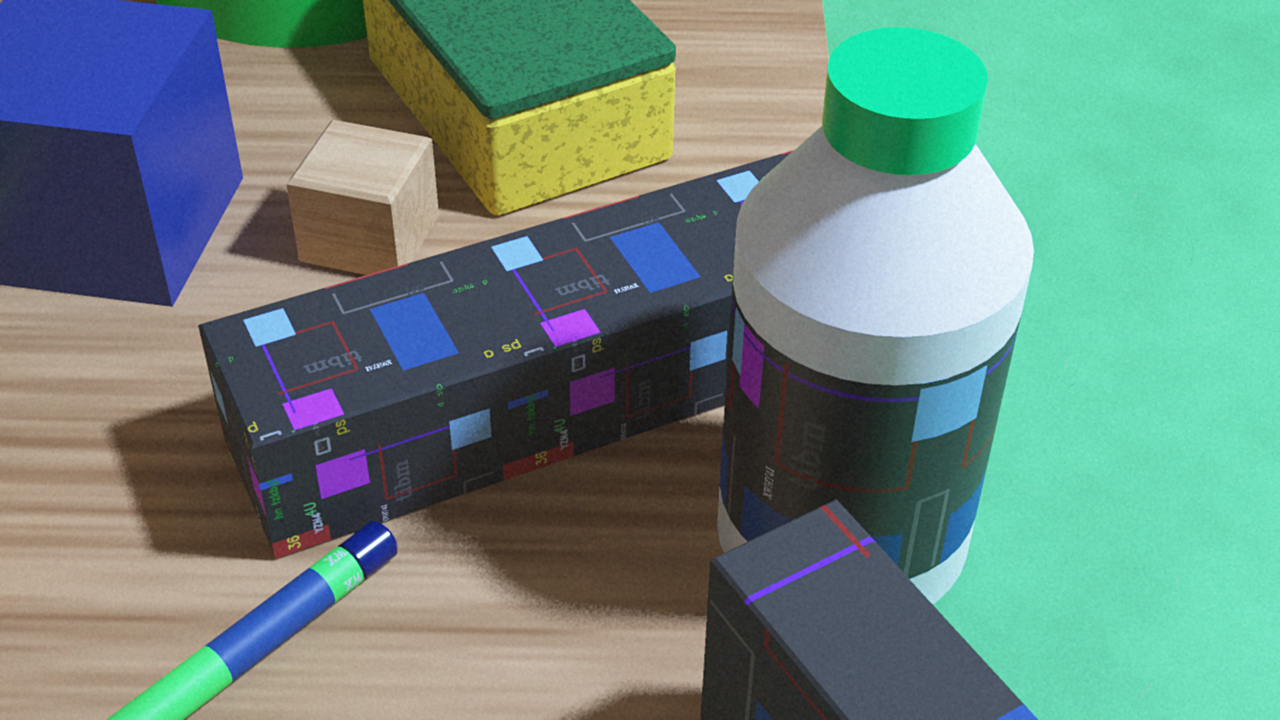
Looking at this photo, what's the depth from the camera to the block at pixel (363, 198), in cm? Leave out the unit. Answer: 45.6
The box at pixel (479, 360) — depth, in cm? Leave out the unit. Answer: 39.6
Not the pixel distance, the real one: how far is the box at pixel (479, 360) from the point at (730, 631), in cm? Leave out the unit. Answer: 10.2
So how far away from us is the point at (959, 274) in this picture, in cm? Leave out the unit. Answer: 32.8
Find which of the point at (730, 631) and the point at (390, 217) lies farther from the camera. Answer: point at (390, 217)
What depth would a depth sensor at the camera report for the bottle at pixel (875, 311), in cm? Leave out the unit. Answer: 32.7
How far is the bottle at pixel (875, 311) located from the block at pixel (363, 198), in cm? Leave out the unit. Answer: 17.8
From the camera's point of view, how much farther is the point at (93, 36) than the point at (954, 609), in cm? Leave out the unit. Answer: 6.0
